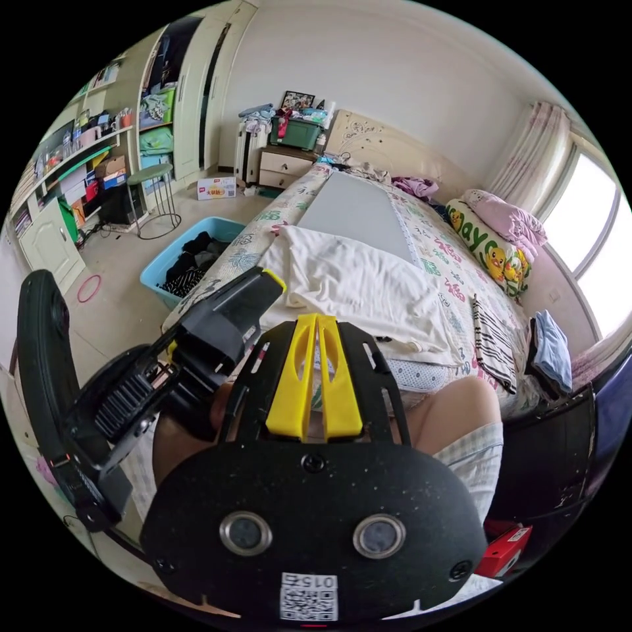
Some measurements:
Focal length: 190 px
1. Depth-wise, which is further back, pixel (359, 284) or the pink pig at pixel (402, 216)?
Not visible.
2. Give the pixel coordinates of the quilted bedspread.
(453, 263)
